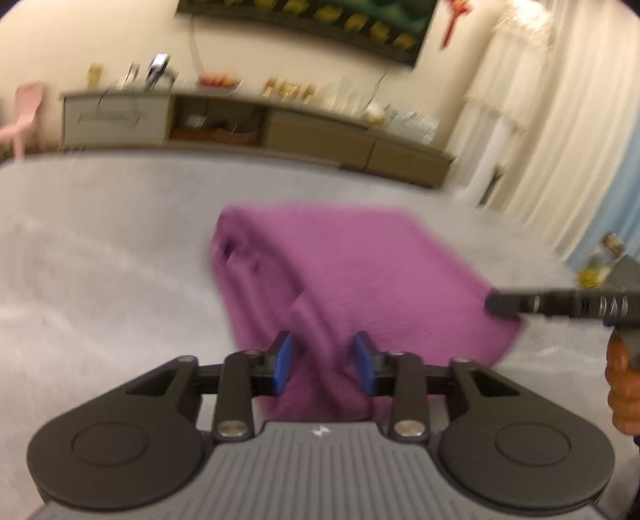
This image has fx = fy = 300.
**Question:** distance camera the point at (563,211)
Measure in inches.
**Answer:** 52.7 in

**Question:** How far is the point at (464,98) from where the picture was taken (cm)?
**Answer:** 159.0 cm

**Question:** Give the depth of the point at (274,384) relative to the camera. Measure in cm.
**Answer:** 9.3 cm

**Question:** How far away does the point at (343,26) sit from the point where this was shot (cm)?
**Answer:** 120.5 cm

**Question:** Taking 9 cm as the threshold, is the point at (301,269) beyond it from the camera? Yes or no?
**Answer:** yes

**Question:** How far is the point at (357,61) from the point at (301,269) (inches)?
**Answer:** 70.4 in

